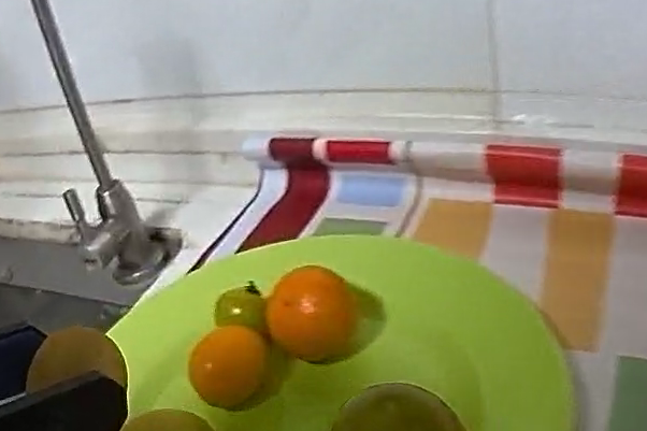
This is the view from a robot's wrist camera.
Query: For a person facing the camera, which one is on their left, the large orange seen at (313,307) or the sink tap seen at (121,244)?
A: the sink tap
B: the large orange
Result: B
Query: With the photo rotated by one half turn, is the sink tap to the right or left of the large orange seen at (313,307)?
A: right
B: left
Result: A
